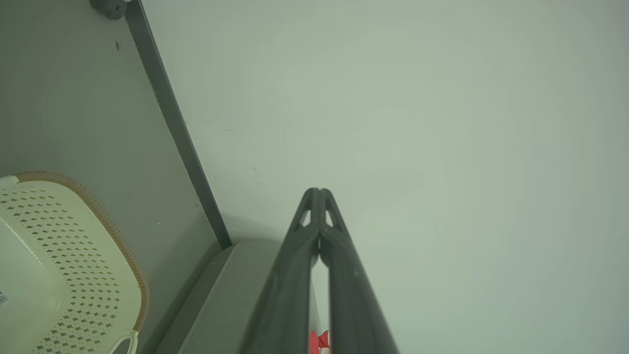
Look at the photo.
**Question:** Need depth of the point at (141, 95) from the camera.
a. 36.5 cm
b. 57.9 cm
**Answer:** b.

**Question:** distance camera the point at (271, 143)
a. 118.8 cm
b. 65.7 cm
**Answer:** b.

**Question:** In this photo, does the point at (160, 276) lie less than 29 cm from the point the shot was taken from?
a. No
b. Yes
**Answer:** a.

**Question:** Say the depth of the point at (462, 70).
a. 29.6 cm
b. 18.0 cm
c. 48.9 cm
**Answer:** c.

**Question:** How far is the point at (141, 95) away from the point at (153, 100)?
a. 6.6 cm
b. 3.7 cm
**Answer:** b.

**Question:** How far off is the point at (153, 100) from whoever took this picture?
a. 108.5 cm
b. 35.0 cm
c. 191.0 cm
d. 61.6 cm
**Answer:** d.

